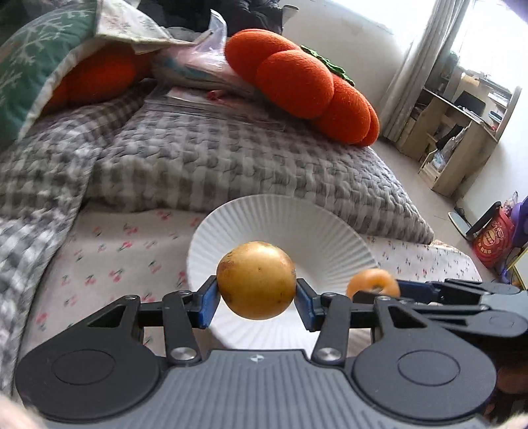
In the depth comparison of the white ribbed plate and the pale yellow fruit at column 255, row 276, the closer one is the pale yellow fruit.
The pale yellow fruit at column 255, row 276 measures 4.4 centimeters across.
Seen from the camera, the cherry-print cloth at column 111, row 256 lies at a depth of 23.3 centimeters.
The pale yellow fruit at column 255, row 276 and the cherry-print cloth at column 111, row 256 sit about 19.0 centimeters from each other.
